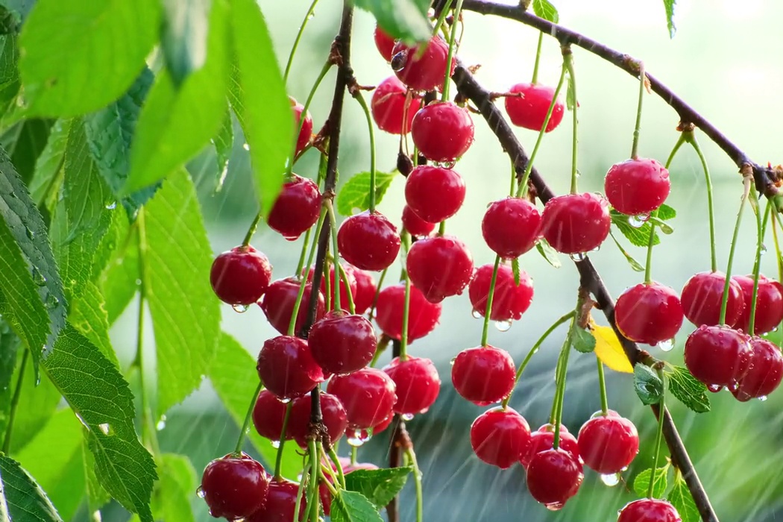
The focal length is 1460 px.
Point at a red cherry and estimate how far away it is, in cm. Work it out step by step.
Pixel: (365, 397)
Edges: (331, 379), (391, 410)
Size in the image = sqrt((391 - 331)^2 + (410 - 379)^2) = 68 px
Real size: about 2.0 cm
Depth = focal length * real size / size in the image = 1460 * 2.0 / 68 = 42.9 cm
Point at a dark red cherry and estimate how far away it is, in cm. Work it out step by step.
Pixel: (234, 486)
Edges: (209, 505), (261, 465)
Size in the image = sqrt((261 - 209)^2 + (505 - 465)^2) = 66 px
Real size: about 1.9 cm
Depth = focal length * real size / size in the image = 1460 * 1.9 / 66 = 42.0 cm
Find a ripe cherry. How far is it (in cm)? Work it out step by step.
Pixel: (576, 223)
Edges: (541, 230), (609, 215)
Size in the image = sqrt((609 - 541)^2 + (230 - 215)^2) = 70 px
Real size: about 2.0 cm
Depth = focal length * real size / size in the image = 1460 * 2.0 / 70 = 41.7 cm
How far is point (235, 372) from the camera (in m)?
0.559
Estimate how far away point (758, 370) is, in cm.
42.3
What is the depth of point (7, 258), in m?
0.357
